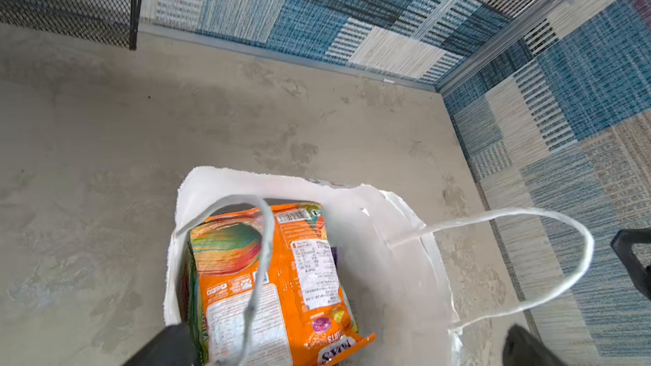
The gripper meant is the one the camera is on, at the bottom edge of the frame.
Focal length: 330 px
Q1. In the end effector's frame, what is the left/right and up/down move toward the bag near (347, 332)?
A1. 0.4 centimeters right / 17.0 centimeters down

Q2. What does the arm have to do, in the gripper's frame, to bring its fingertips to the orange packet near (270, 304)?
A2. 5.9 centimeters left / 13.3 centimeters down / 12.8 centimeters forward

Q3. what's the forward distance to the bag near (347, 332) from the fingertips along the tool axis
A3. 13.0 centimeters

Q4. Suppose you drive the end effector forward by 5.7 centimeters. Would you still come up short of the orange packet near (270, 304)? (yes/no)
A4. yes

